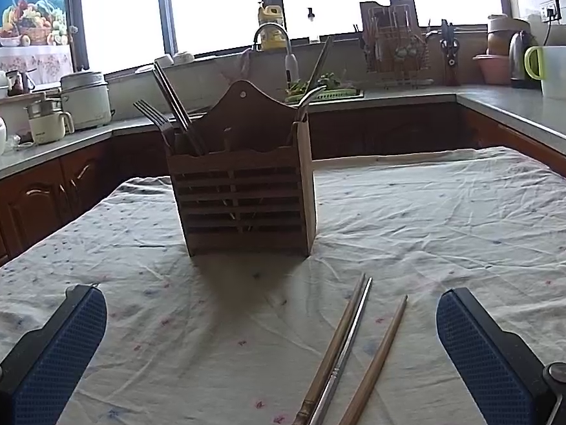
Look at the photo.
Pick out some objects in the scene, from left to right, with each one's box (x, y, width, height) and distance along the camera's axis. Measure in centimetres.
1. white rice cooker: [61, 71, 51, 59]; 191.1 cm
2. wooden utensil holder: [167, 120, 149, 136]; 42.2 cm
3. yellow bottle: [258, 4, 28, 46]; 196.7 cm
4. pink bowl: [474, 54, 37, 31]; 150.5 cm
5. electric kettle: [509, 30, 30, 57]; 125.2 cm

